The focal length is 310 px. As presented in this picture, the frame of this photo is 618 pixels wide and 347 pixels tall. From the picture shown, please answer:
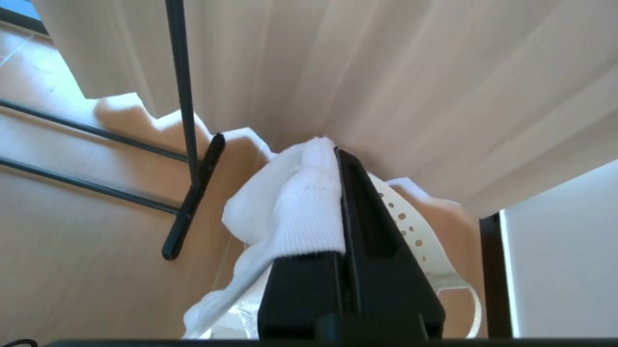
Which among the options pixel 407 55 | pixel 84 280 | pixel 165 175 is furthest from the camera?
pixel 165 175

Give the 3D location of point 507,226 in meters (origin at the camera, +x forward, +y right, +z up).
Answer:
(1.000, 0.639, -0.168)

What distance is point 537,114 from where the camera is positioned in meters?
0.69

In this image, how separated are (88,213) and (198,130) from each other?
0.39 metres

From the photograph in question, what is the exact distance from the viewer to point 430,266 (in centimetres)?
67.1

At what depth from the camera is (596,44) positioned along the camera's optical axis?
535 mm

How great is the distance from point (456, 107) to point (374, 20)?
0.28 metres

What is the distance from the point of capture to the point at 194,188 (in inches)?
34.41

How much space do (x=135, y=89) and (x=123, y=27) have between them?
0.810 ft

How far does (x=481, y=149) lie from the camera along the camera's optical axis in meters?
0.82

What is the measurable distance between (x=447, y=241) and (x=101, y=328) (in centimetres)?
101.6

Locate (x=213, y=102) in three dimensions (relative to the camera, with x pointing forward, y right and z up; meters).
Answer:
(0.874, -0.262, 0.198)

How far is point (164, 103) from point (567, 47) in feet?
3.17

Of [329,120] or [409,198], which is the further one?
[409,198]

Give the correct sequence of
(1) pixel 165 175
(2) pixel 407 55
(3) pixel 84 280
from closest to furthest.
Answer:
(2) pixel 407 55, (3) pixel 84 280, (1) pixel 165 175

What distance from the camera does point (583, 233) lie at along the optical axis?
76.7 centimetres

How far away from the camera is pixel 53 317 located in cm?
70.5

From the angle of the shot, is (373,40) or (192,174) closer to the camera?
(373,40)

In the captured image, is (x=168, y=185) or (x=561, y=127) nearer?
(x=561, y=127)

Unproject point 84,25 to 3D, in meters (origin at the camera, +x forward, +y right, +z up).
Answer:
(0.743, -0.537, 0.357)

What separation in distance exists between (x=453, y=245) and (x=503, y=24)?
73.6 cm

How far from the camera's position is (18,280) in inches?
28.33

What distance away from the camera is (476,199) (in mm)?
1021
